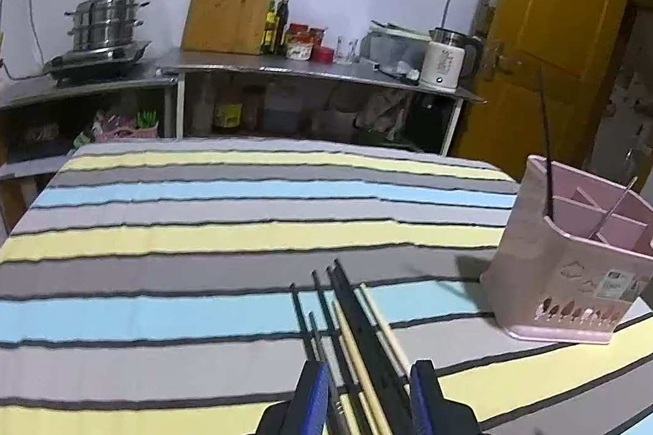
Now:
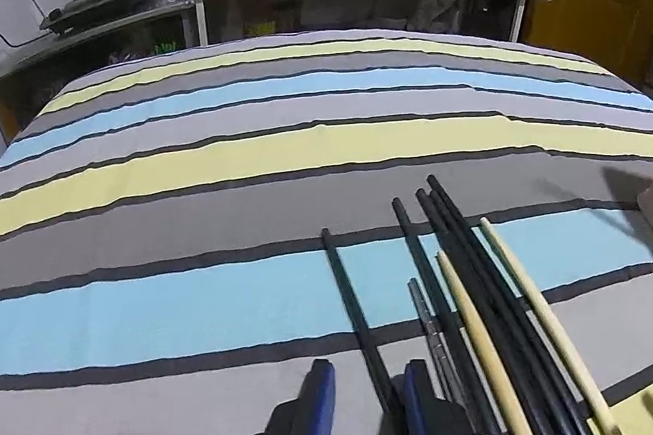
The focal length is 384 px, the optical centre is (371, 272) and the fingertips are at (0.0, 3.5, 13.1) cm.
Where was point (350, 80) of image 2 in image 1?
[297, 189]
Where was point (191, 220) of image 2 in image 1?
[198, 271]
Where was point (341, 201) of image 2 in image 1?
[284, 270]
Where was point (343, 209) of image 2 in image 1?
[286, 274]
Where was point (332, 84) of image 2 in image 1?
[284, 191]
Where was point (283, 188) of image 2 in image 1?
[251, 260]
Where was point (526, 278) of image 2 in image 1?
[380, 316]
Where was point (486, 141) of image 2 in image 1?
[376, 238]
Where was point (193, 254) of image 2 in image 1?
[201, 289]
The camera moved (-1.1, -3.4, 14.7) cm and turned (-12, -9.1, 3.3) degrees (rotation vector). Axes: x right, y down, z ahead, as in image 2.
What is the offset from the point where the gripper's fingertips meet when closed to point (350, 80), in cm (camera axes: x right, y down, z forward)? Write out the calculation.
Same point in image 1: (297, 189)
Lens distortion: too large to triangulate
Estimated depth ≈ 28.5 cm
Right of the camera ≈ -1.7 cm
Down from the camera ≈ -15.6 cm
Offset = (right, down, depth) - fingertips = (-1.7, -15.6, 28.5) - (0.0, 3.5, 13.1) = (-1.7, -19.1, 15.4) cm
Between the fingers? no
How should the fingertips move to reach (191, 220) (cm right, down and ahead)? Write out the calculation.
Same point in image 1: (198, 271)
Lens distortion: large, but it has little effect on this depth
Corrected for the turn = (198, 271) rotated by (12, 9.1, -3.3) degrees = (263, 200)
Shift in x = 263 - 191 = 72 px
Pixels from centre = 263 - 371 = -108 px
Depth = (focal length × move right - pixels from centre × move ahead) / shift = (384 × (-1.1) - (-108) × 14.7) / 72 = (-422.4 - (-1587.6)) / 72 = 1165.2 / 72 = 16.2 cm
Right of the camera ≈ -8.3 cm
Down from the camera ≈ -2.4 cm
Offset = (right, down, depth) - fingertips = (-8.3, -2.4, 16.2) - (0.0, 3.5, 13.1) = (-8.3, -5.9, 3.1) cm
Between the fingers? no
